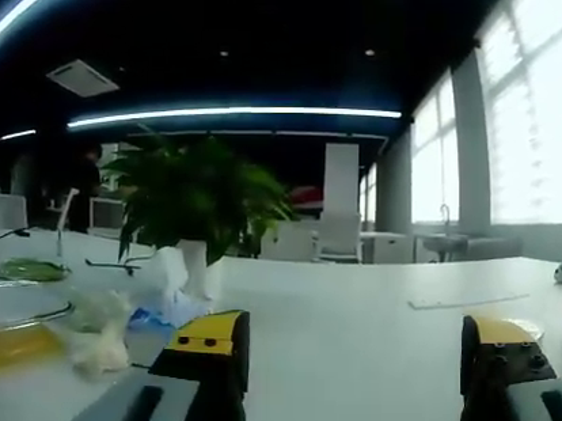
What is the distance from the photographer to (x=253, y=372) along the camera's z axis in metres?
0.319

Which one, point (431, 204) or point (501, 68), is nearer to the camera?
point (501, 68)

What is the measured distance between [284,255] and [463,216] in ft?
5.861

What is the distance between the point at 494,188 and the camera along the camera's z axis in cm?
183.4

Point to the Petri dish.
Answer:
(526, 325)

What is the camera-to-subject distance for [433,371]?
0.937 ft

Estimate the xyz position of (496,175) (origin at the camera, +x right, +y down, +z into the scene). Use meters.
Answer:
(1.702, -0.268, 1.820)

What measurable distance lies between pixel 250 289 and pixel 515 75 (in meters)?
2.270

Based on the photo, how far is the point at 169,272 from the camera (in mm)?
327

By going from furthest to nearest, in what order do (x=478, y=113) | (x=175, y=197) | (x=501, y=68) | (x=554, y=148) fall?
1. (x=478, y=113)
2. (x=501, y=68)
3. (x=554, y=148)
4. (x=175, y=197)

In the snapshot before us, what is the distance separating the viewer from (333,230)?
10.268 feet

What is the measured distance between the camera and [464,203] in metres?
2.372

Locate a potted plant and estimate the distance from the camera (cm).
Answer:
(196,207), 45.4 cm

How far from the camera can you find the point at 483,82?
190.7cm

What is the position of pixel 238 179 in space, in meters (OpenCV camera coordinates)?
(-0.075, -0.051, 0.492)

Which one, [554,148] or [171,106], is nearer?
[554,148]

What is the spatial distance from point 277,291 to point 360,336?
346 mm

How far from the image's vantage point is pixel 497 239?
67.09 inches

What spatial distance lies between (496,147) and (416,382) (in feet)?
7.542
